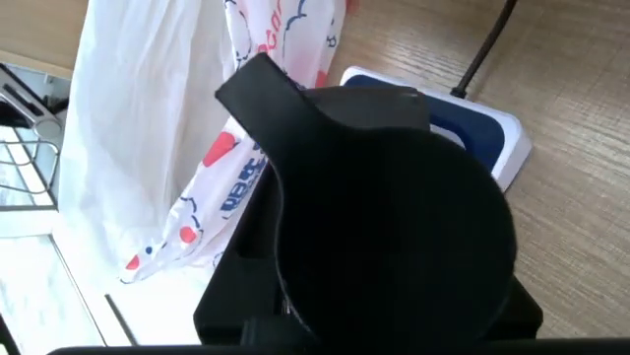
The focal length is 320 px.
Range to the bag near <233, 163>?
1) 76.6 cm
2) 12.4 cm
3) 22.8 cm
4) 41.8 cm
3) 22.8 cm
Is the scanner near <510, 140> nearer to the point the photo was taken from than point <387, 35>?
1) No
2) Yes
2) Yes
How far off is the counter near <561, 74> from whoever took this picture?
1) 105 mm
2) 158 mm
2) 158 mm
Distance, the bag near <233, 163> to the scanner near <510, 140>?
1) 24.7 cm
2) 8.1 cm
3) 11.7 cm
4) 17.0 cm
4) 17.0 cm
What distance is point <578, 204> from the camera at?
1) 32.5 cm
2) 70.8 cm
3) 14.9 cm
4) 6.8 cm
3) 14.9 cm
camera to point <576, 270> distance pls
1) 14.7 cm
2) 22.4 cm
1) 14.7 cm
